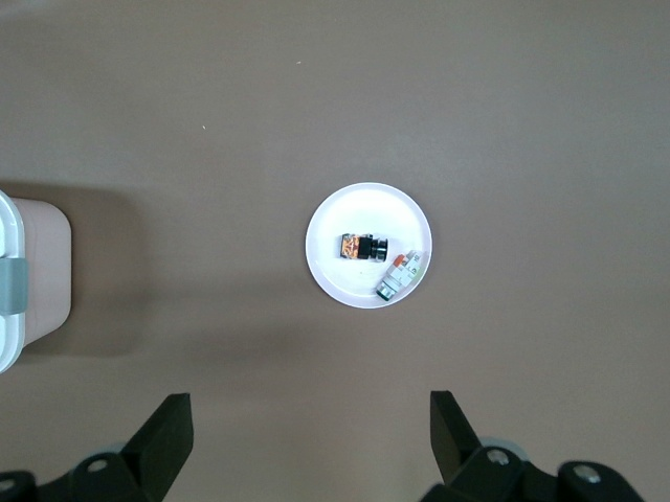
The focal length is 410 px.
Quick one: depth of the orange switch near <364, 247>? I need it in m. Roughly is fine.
0.58 m
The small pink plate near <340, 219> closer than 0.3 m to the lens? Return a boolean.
False
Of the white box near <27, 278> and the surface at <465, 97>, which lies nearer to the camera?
The white box near <27, 278>
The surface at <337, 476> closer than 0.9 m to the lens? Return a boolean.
True
